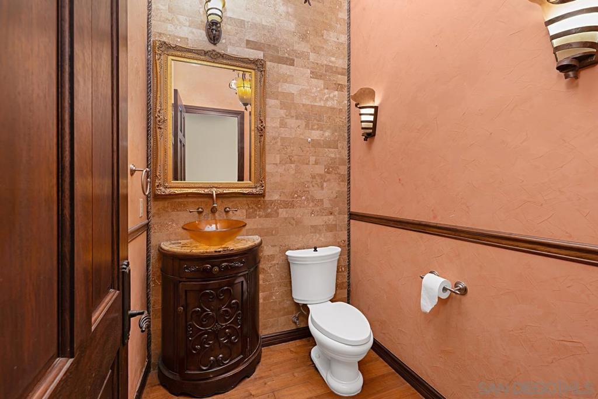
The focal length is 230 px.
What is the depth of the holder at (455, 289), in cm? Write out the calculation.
Endpoints: (420, 275), (467, 293)
Real span ≈ 27.0 cm
Span in the image = √((467 − 420)² + (293 − 275)²) = 50 px
Depth = focal length × real span / span in the image = 230 × 27.0 / 50 = 124.2 cm
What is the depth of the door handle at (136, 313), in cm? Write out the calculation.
Endpoints: (125, 260), (127, 343)
Real span ≈ 25.4 cm
Span in the image = √((127 − 125)² + (343 − 260)²) = 83 px
Depth = focal length × real span / span in the image = 230 × 25.4 / 83 = 70.4 cm
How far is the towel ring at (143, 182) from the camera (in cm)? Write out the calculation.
Endpoints: (146, 167), (146, 196)
Real span ≈ 16.0 cm
Span in the image = 196 − 167 = 29 px
Depth = focal length × real span / span in the image = 230 × 16.0 / 29 = 126.9 cm
